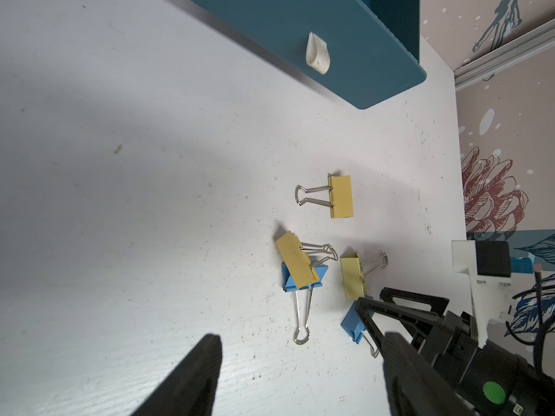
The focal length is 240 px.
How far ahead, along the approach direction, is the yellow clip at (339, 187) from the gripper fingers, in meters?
Around 0.222 meters.
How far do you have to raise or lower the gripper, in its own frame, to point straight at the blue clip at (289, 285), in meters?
0.091 meters down.
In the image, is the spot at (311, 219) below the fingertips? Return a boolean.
False.
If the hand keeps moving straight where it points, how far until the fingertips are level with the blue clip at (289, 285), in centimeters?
Around 12.4 centimeters.
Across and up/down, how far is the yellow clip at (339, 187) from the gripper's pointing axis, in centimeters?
4.7 centimeters right / 3.0 centimeters down.
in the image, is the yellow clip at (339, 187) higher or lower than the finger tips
Higher.
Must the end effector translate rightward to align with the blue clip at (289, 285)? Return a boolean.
False
